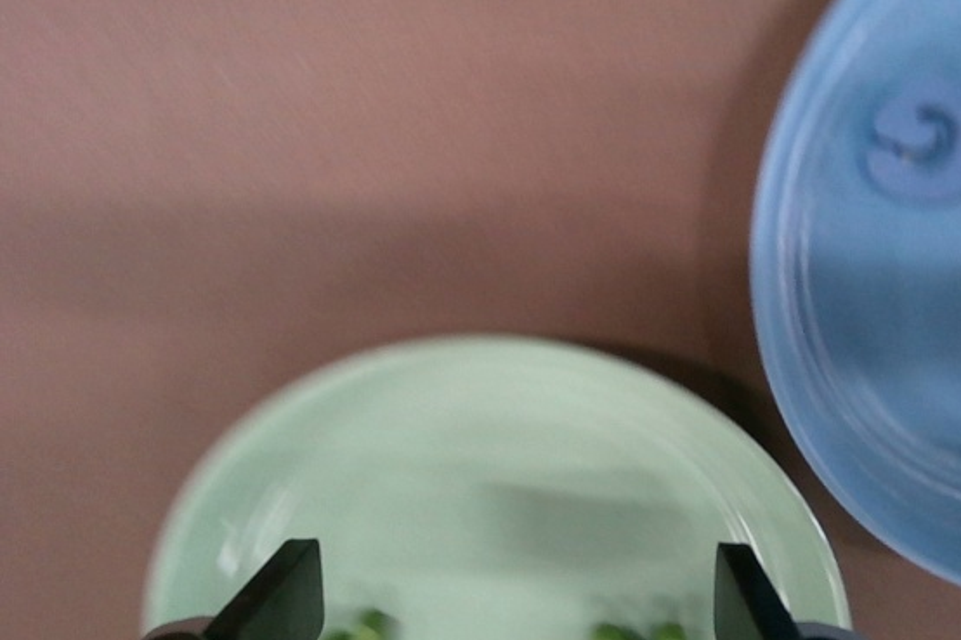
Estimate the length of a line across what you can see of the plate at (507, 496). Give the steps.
True span ≈ 17.7 cm
Opposite edges: (163, 535), (821, 535)
Span in the image = 821 − 163 = 658 px
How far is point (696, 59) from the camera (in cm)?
18.0
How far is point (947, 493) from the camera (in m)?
0.19
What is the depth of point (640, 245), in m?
0.19
